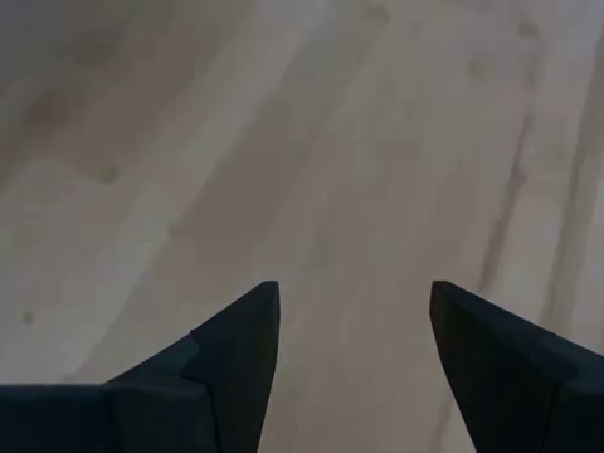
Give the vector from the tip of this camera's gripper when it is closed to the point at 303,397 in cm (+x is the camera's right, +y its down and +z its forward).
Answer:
(-1.4, 7.2, 11.0)

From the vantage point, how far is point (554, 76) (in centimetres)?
34.8

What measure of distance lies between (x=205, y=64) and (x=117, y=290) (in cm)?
16.7

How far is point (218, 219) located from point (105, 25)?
0.550ft

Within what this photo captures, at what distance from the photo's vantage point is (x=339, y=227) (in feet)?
0.855

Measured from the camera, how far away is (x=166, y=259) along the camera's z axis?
23.5 centimetres

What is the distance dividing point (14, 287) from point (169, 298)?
0.078m

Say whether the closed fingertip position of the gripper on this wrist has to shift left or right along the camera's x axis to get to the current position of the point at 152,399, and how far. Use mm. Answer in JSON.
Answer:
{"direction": "left", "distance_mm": 31}

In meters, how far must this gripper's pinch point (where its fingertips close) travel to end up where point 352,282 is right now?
0.141

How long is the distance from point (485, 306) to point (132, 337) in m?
0.188

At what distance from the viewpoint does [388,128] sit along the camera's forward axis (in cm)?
29.7

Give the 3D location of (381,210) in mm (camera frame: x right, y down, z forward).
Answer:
(53, -10, 270)

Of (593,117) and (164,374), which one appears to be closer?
(164,374)

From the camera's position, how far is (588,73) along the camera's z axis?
14.07 inches

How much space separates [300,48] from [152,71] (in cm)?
10.9

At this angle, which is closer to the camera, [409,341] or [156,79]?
[409,341]

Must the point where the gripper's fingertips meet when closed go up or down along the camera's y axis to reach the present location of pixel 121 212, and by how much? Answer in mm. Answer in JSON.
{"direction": "up", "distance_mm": 29}

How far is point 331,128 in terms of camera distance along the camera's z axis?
0.289m

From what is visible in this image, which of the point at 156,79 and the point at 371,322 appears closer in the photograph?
the point at 371,322

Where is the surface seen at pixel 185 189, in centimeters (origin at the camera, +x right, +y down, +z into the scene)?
(-7.1, -2.3, 25.4)

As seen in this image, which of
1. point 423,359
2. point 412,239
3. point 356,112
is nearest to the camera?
point 423,359

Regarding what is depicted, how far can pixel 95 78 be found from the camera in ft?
0.895

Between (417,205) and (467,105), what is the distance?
0.107 meters

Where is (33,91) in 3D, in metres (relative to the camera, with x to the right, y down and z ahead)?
(-0.169, -0.085, 0.262)

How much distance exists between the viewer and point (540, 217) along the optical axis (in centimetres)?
29.0

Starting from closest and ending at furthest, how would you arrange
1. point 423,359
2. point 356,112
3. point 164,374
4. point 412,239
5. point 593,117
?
point 164,374 → point 423,359 → point 412,239 → point 356,112 → point 593,117

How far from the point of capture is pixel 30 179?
24.0cm
